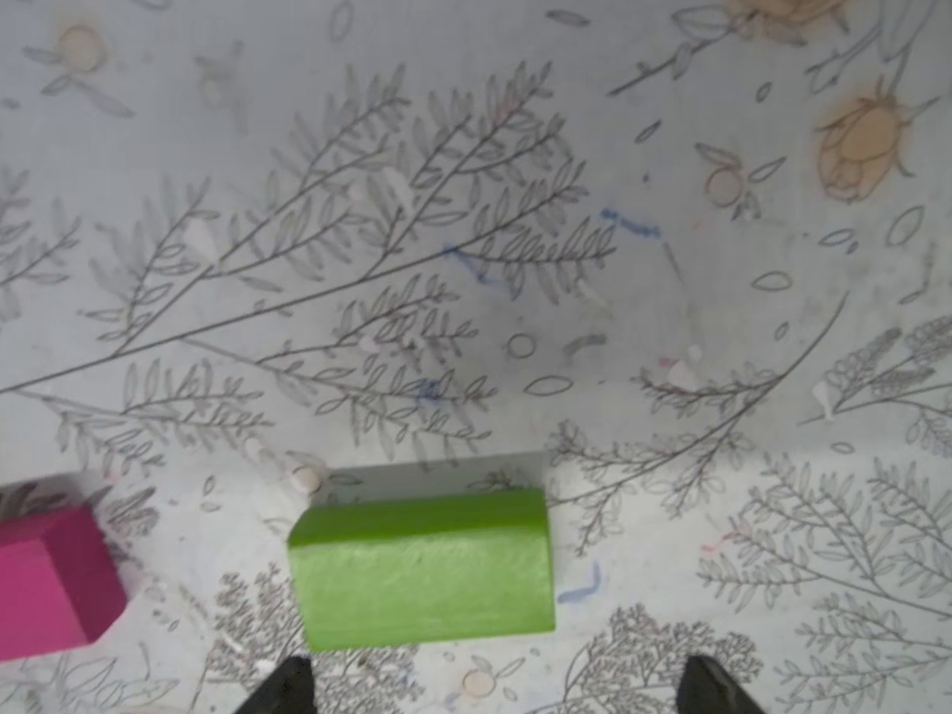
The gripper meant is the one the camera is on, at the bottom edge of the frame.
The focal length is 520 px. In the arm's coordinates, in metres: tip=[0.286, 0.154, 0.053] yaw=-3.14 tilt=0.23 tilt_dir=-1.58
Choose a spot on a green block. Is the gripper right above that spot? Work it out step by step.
Green block: pixel (439, 567)
Going straight down, the gripper lands at: (500, 590)
Error right in the picture: about -0.014 m
Error up in the picture: about 0.006 m
Picture right, in the arm's axes = (cos(yaw), sin(yaw)) = (cos(-3.14), sin(-3.14)) = (-1.000, -0.002)
Picture up, in the arm's axes = (-sin(yaw), cos(yaw)) = (0.002, -1.000)
Move = error right * picture right + error up * picture up = -0.014 * (-1.000, -0.002) + 0.006 * (0.002, -1.000) = (0.014, -0.006) m
New position = tip + move = (0.286, 0.154) + (0.014, -0.006) = (0.300, 0.148) m
Distance to move = sqrt(0.014^2 + (-0.006)^2) = 0.015 m
Lined up (within 0.02 m)? 0.015 < 0.02, so yes
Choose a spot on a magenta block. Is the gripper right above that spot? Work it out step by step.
Magenta block: pixel (14, 589)
Going straight down, the gripper lands at: (500, 590)
Error right in the picture: about -0.113 m
Error up in the picture: about 0.000 m
Picture right, in the arm's axes = (cos(yaw), sin(yaw)) = (cos(-3.14), sin(-3.14)) = (-1.000, -0.002)
Picture up, in the arm's axes = (-sin(yaw), cos(yaw)) = (0.002, -1.000)
Move = error right * picture right + error up * picture up = -0.113 * (-1.000, -0.002) + 0.000 * (0.002, -1.000) = (0.113, 0.000) m
New position = tip + move = (0.286, 0.154) + (0.113, 0.000) = (0.399, 0.154) m
Distance to move = sqrt(0.113^2 + 0.000^2) = 0.113 m
Lined up (within 0.02 m)? 0.113 >= 0.02, so no
